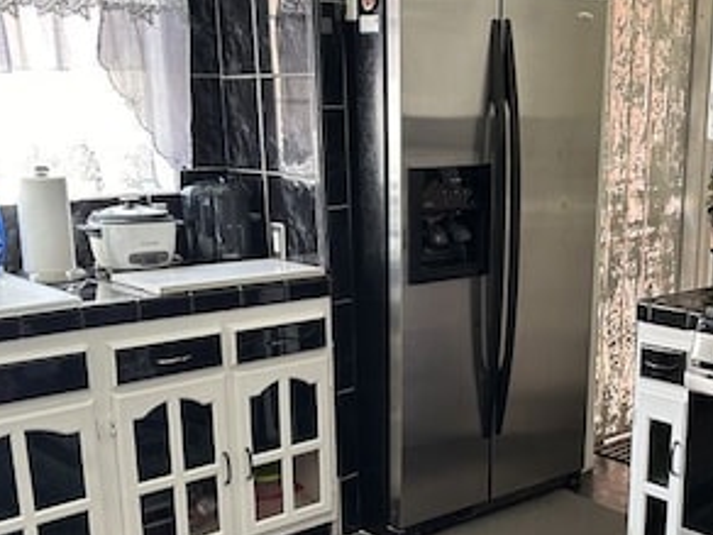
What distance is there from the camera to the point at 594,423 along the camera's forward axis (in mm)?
4339

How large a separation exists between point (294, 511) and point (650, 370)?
1.35 metres

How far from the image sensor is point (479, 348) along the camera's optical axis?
3.72m

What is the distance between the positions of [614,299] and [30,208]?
2.46 metres

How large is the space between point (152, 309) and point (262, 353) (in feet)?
1.36

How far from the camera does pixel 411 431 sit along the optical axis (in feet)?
11.9

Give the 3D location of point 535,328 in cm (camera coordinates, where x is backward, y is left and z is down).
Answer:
(-388, -68, 23)

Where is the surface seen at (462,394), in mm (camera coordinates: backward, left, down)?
(-3719, -385, 460)

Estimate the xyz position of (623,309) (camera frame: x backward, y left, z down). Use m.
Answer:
(-4.63, -1.22, 0.19)

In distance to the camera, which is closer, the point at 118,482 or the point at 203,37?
the point at 118,482

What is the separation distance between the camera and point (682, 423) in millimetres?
2933

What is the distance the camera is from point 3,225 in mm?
3589

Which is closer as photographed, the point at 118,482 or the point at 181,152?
the point at 118,482

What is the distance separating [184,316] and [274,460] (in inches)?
24.0

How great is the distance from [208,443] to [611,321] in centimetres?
206

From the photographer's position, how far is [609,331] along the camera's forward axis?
4620 millimetres

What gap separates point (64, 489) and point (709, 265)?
122 inches

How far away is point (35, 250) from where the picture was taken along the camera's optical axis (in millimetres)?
3496

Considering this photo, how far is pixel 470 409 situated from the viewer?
3751 millimetres

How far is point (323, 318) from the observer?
359 cm
